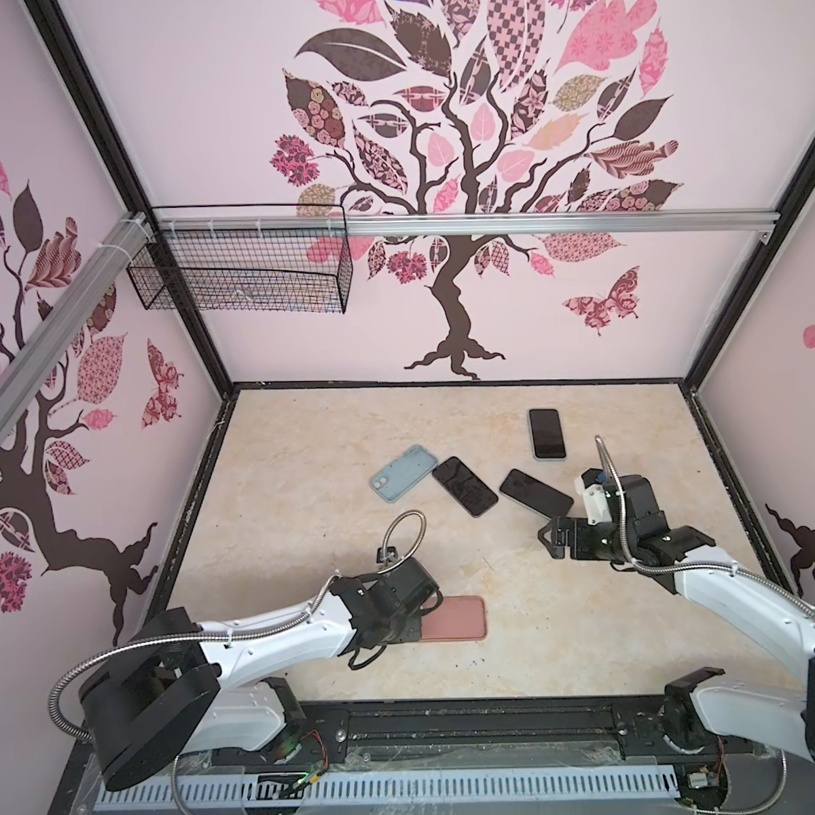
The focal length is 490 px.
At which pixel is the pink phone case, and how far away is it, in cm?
(547, 440), 114.0 cm
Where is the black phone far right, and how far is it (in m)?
(540, 497), 1.036 m
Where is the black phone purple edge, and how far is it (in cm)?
(475, 502), 100.1 cm
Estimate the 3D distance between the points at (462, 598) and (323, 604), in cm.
37.4
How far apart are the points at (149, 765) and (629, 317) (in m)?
1.157
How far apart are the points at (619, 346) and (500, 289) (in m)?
0.341
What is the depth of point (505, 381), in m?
1.275
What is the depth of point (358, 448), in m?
1.108
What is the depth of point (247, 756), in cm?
72.8
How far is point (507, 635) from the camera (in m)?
0.855
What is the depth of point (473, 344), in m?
1.211
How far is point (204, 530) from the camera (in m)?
0.981
